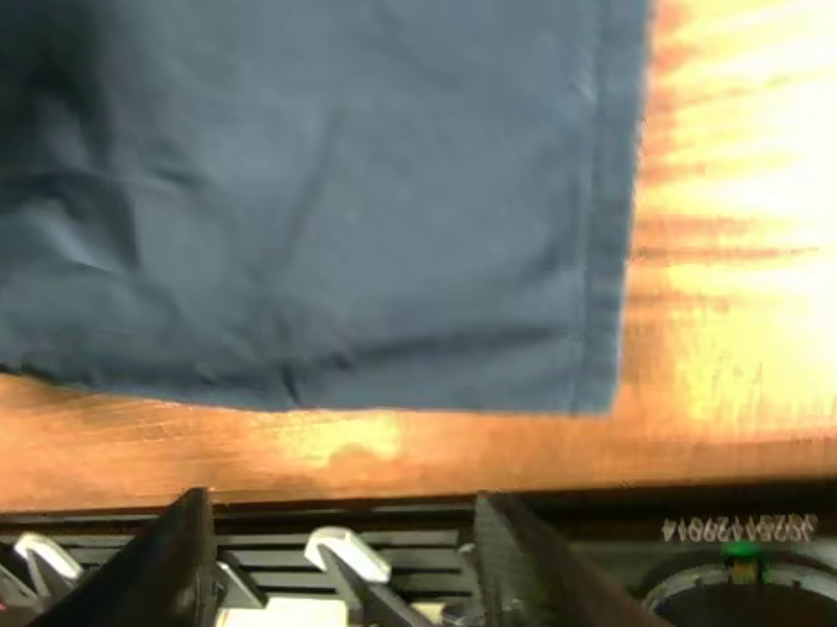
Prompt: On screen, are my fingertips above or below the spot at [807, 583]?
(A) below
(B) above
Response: B

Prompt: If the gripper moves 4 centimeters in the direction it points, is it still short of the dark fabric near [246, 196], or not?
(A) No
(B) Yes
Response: B

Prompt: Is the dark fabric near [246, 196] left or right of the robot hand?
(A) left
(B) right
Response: A

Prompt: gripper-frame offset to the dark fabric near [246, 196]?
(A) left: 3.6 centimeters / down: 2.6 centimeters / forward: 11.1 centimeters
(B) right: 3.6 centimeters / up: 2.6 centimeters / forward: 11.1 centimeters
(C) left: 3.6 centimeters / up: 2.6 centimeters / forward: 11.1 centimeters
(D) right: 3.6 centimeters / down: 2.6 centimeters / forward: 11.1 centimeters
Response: C

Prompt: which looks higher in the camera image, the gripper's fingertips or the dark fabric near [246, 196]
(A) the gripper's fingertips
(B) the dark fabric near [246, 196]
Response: B

